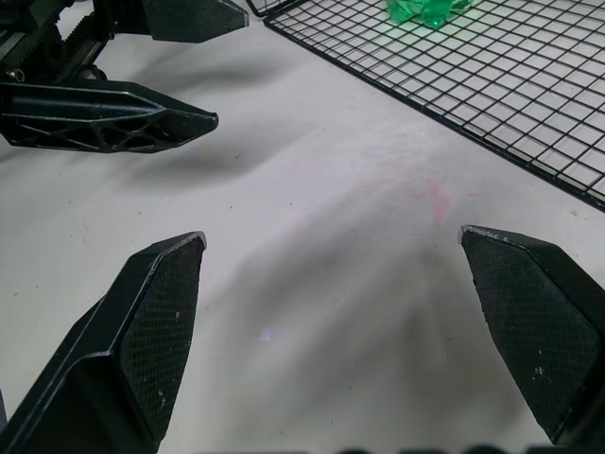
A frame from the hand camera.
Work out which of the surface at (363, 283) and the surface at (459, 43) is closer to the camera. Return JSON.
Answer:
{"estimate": "surface at (363, 283)"}
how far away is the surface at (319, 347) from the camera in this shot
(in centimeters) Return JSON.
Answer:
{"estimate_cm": 13.0}
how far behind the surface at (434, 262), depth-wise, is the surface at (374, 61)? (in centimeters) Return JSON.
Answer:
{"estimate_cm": 8.8}
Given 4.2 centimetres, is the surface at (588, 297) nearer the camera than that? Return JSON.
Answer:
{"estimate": false}
